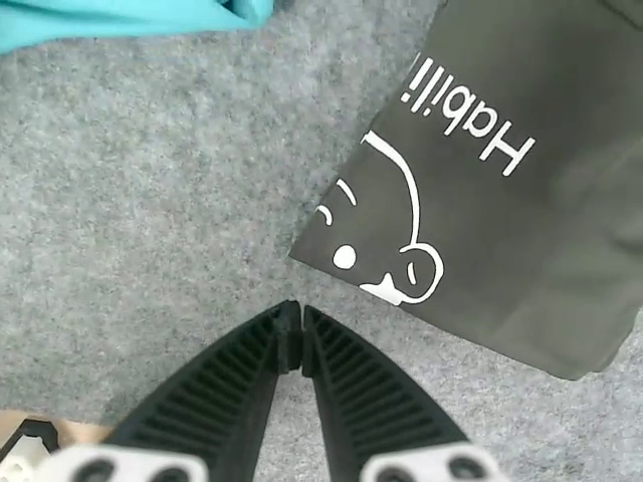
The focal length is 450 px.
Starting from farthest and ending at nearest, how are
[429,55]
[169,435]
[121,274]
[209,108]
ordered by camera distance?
[121,274]
[209,108]
[429,55]
[169,435]

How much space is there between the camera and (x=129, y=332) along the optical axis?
0.226 m

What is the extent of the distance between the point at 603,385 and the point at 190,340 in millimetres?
233

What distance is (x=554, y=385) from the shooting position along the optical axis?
10.25 inches

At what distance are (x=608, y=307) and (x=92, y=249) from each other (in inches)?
9.48

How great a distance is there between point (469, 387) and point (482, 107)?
154 mm

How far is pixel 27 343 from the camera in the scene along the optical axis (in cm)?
22.4

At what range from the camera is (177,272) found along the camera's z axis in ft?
0.718

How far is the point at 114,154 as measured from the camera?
20.0cm

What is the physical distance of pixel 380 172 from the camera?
0.192m

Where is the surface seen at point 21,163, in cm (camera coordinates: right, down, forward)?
(-13.5, -3.4, 19.8)

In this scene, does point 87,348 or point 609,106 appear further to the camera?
point 87,348

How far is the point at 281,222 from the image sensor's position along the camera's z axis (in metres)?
0.216

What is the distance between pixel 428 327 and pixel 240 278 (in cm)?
10.2

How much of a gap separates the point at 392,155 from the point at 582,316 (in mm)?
117

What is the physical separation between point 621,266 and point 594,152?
5.5 cm

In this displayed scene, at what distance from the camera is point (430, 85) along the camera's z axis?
176mm

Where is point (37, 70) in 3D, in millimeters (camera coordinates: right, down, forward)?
(-121, -71, 187)

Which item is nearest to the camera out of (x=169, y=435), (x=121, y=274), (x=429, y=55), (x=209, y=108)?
(x=169, y=435)

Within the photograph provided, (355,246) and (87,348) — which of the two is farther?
(87,348)

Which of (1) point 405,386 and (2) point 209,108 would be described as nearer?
(1) point 405,386

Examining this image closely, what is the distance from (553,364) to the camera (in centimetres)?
22.4

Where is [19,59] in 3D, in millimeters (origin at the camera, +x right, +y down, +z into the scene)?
(-128, -75, 185)
